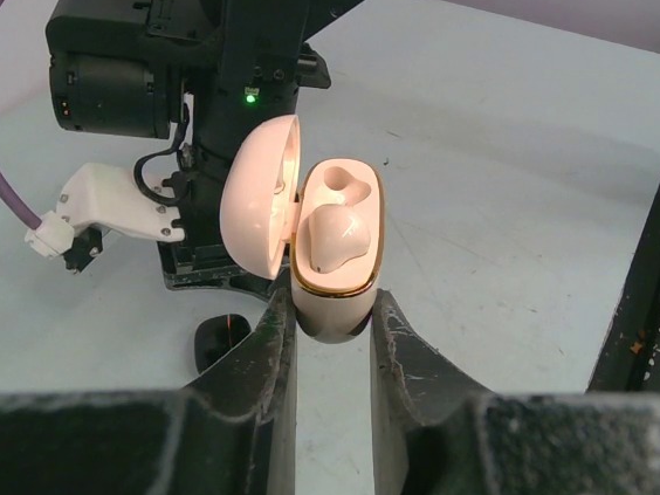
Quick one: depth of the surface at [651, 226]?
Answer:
Estimated at 45.8 centimetres.
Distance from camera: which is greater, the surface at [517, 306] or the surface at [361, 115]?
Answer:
The surface at [361, 115], it's more distant.
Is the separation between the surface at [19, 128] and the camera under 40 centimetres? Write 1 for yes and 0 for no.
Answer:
0
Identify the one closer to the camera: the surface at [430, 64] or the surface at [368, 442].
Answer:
It looks like the surface at [368, 442] is nearer.
